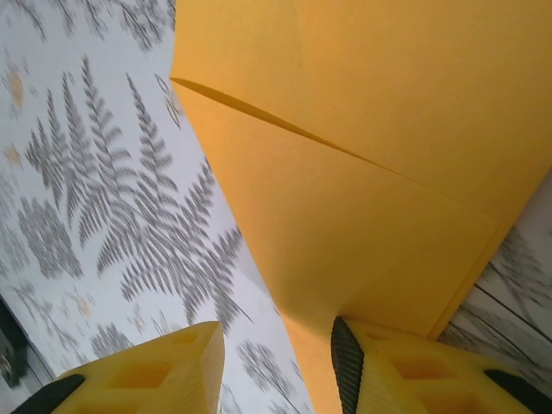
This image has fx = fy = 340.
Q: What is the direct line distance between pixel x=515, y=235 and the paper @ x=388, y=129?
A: 3.2 centimeters
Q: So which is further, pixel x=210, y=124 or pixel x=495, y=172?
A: Pixel x=210, y=124 sits farther back.
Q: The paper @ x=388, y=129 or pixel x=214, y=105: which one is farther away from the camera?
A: pixel x=214, y=105
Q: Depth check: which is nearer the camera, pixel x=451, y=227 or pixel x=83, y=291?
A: Pretty sure it's pixel x=451, y=227.
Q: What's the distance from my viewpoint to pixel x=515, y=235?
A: 6.5 centimeters or so.
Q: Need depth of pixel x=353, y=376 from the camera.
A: Pixel x=353, y=376 sits about 7.8 centimeters away.
